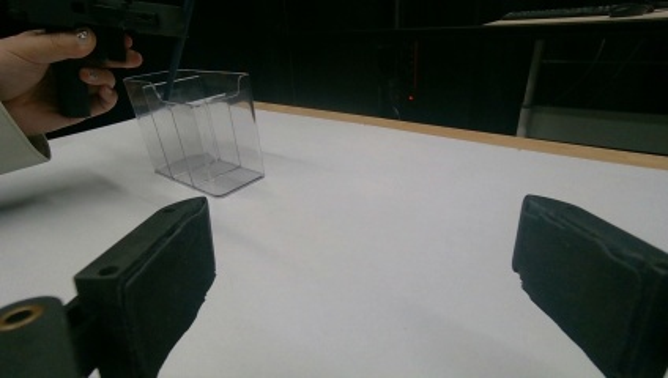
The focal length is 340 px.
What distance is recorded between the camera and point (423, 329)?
0.171 metres

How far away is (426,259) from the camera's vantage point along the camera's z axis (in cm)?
22.0

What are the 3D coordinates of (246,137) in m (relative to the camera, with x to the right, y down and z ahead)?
(-0.081, -0.048, 0.321)

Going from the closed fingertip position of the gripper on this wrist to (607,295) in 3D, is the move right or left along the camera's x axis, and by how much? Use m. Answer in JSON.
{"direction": "right", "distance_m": 0.041}

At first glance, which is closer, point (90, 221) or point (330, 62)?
point (90, 221)

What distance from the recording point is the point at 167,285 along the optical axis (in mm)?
64

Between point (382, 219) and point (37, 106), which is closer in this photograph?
point (382, 219)

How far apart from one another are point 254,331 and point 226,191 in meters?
0.170

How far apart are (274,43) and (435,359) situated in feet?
5.091

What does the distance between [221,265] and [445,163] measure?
0.790 ft

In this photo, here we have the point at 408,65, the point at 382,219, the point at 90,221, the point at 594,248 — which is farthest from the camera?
the point at 408,65

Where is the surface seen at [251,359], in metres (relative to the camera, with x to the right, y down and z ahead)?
(-0.039, 0.081, 0.162)

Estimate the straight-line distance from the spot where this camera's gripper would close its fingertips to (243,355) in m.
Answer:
0.105

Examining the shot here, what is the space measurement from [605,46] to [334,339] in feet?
5.864

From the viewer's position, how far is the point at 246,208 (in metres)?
0.295

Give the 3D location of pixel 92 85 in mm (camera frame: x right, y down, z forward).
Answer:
(-246, -105, 347)

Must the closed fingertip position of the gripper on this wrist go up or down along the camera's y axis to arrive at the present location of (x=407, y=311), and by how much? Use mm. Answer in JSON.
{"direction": "down", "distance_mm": 59}

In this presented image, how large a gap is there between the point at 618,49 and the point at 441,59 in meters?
0.746

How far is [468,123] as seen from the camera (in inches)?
69.26

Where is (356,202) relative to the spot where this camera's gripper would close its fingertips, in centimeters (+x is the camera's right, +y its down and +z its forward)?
(1.1, 0.5, 18.0)

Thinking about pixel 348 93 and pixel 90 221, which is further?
pixel 348 93

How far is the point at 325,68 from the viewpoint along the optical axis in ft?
5.265

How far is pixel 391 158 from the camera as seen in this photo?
374 millimetres

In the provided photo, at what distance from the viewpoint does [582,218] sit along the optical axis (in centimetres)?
7.3

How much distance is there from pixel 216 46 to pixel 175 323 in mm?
1437

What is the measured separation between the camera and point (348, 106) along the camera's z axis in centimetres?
168.7

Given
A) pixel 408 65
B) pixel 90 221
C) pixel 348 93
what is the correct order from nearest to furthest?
pixel 90 221 → pixel 348 93 → pixel 408 65
